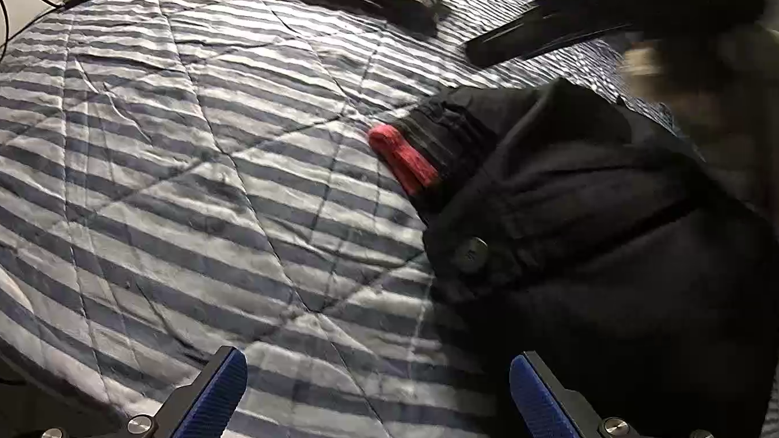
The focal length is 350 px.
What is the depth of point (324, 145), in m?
0.230
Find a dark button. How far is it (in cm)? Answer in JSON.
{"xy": [470, 256], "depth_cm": 18.1}
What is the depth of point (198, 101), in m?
0.217
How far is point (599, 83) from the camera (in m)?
0.494
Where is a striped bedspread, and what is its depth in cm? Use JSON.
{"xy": [182, 189], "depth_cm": 18.4}
